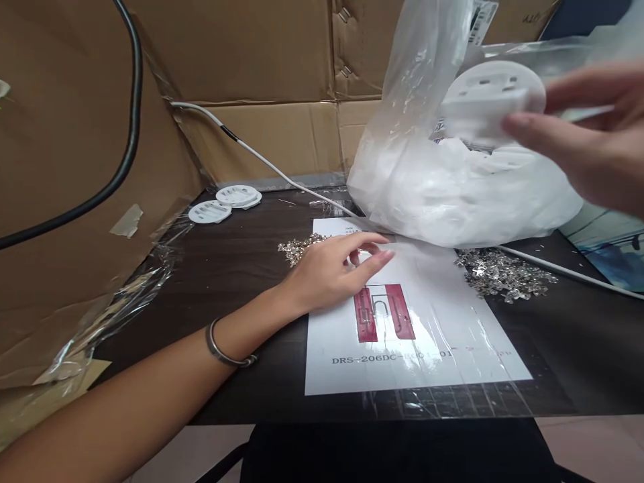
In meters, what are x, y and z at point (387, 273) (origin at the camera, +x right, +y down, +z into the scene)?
(0.089, 0.057, 0.276)

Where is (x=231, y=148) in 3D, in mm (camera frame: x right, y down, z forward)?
(-156, -218, 394)

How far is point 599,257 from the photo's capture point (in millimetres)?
240

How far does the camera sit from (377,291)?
0.845 feet

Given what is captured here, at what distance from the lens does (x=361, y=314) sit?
0.781ft

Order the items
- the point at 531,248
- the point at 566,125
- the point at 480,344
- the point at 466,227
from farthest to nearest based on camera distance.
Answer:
the point at 531,248
the point at 466,227
the point at 480,344
the point at 566,125

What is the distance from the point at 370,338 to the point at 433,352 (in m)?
0.064

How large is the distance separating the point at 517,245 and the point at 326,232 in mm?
298

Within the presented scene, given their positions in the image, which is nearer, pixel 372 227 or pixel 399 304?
pixel 399 304

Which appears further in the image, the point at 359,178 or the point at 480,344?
the point at 359,178

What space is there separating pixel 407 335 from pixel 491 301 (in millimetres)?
119

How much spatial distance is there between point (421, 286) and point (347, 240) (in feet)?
0.451

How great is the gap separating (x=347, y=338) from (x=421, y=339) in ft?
0.256

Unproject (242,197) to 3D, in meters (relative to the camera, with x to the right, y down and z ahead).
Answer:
(-0.141, -0.107, 0.405)

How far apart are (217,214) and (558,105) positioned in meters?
0.431

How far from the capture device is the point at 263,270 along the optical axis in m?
0.304

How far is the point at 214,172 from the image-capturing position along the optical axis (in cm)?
41.7

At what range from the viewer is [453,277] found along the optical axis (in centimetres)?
25.9

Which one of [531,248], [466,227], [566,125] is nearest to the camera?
[566,125]

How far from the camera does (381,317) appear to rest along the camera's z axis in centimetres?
23.3

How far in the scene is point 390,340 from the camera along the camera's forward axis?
0.705ft

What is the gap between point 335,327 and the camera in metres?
0.233

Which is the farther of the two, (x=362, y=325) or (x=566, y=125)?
(x=362, y=325)
